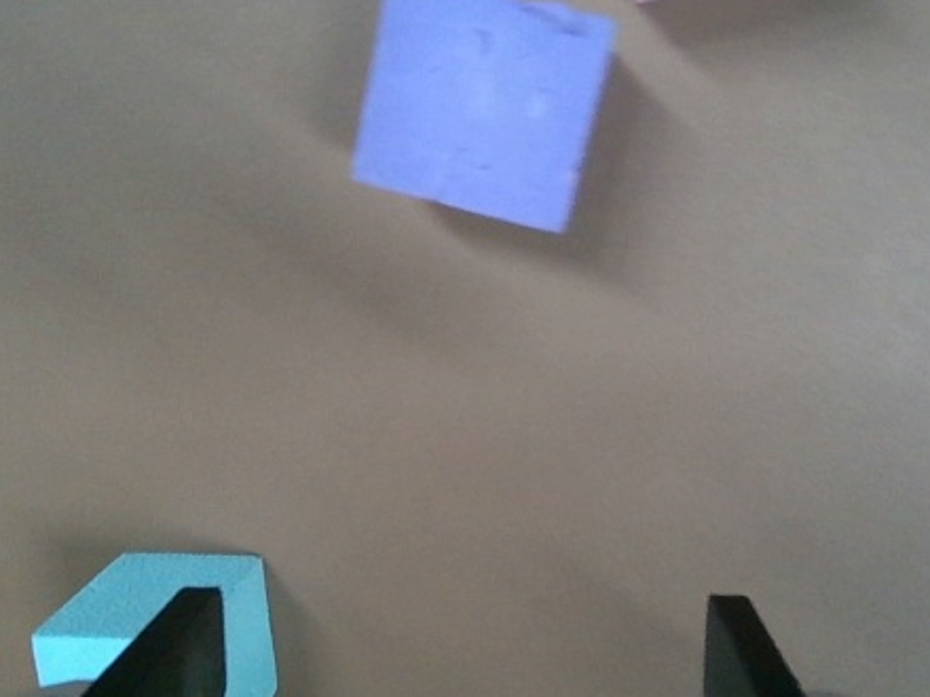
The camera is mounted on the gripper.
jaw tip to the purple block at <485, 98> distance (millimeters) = 138
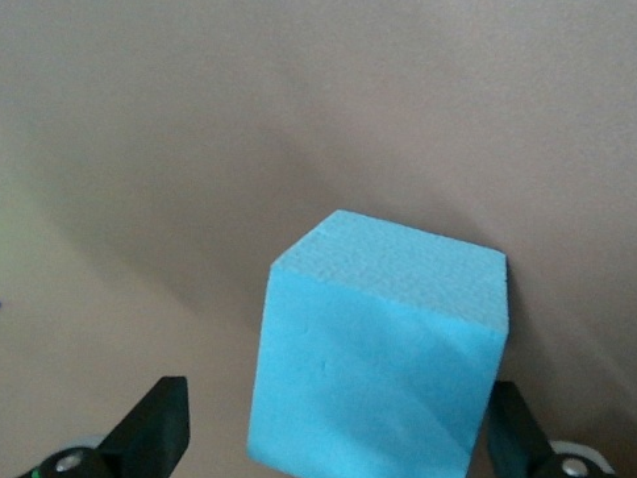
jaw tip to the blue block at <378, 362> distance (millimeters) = 49
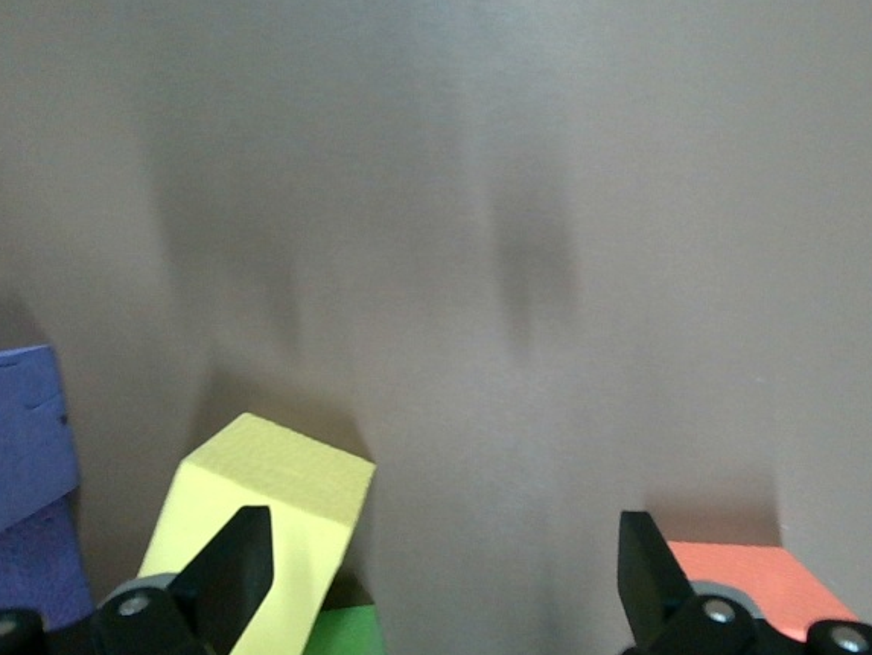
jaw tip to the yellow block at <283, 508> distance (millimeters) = 58
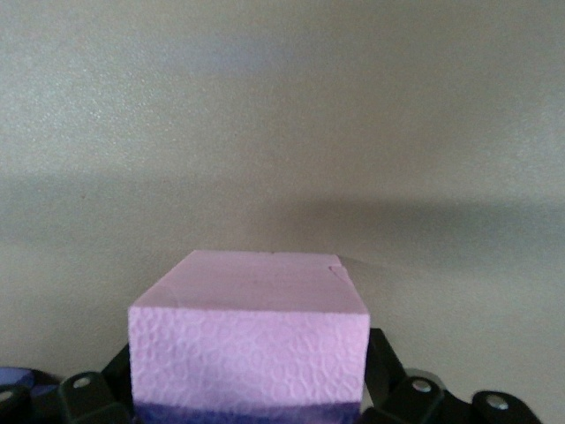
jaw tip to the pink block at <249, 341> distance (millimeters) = 80
